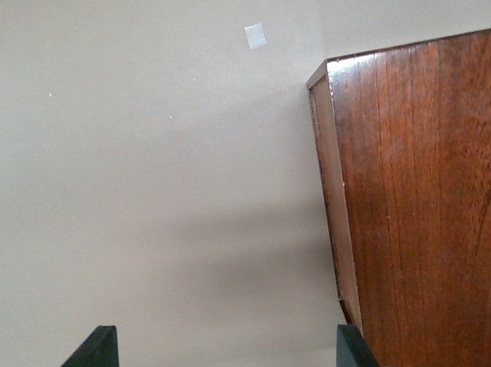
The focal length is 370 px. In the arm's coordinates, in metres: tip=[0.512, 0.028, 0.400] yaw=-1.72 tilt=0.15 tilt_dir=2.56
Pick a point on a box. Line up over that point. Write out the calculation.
Box: at (451, 213)
Going straight down, the gripper lands at: (262, 179)
Offset right in the picture ≈ 0.184 m
Offset up in the picture ≈ 0.004 m
Picture right, in the arm's axes = (cos(yaw), sin(yaw)) = (cos(-1.72), sin(-1.72)) = (-0.149, -0.989)
Picture up, in the arm's axes = (-sin(yaw), cos(yaw)) = (0.989, -0.149)
Move = offset right * picture right + offset up * picture up = 0.184 * (-0.149, -0.989) + 0.004 * (0.989, -0.149) = (-0.023, -0.183) m
Goal = tip + move = (0.512, 0.028) + (-0.023, -0.183) = (0.489, -0.155) m
Length of the move = sqrt((-0.023)^2 + (-0.183)^2) = 0.184 m
Lined up to begin with (within 0.02 m)? 0.184 >= 0.02, so no
